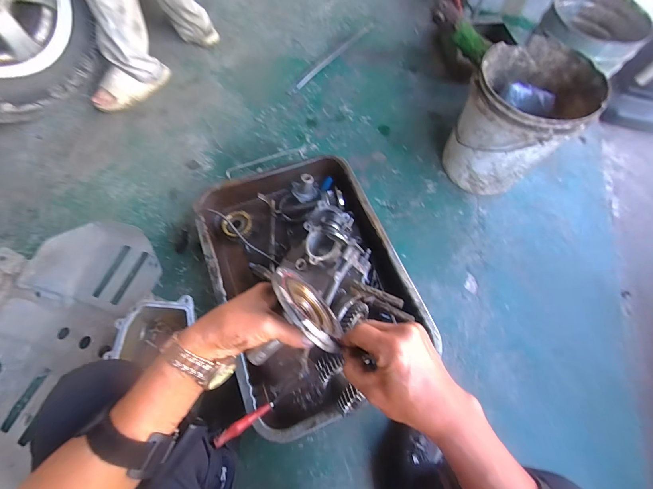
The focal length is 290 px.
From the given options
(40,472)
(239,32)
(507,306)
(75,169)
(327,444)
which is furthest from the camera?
(239,32)

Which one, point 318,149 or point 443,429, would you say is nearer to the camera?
point 443,429

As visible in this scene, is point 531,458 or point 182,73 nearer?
point 531,458

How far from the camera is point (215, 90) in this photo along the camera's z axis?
41.58 inches

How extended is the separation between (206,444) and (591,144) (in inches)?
55.74

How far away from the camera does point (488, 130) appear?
715 mm

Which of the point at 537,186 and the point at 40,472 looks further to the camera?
the point at 537,186

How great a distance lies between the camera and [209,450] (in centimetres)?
49.9

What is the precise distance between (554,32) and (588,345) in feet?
2.623

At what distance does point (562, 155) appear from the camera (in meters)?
0.951

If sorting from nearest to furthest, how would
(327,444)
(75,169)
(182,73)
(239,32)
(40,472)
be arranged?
(40,472), (327,444), (75,169), (182,73), (239,32)

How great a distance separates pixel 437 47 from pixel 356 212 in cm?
78.9

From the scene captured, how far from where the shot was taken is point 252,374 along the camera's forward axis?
68.4cm

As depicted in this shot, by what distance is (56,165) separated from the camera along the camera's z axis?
0.893 m

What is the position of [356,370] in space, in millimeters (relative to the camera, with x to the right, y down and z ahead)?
(30, 124, 284)

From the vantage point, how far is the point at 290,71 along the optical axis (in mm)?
1097

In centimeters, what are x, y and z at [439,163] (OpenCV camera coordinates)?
(37.5, -26.8, 95.8)

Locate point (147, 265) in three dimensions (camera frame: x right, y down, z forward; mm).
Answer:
(-477, 56, 771)

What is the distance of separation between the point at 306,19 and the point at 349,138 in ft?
2.100

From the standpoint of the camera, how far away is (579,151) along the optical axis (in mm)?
987

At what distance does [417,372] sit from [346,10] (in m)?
1.496

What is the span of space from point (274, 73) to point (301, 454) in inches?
47.41

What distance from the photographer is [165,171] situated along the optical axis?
0.917 m
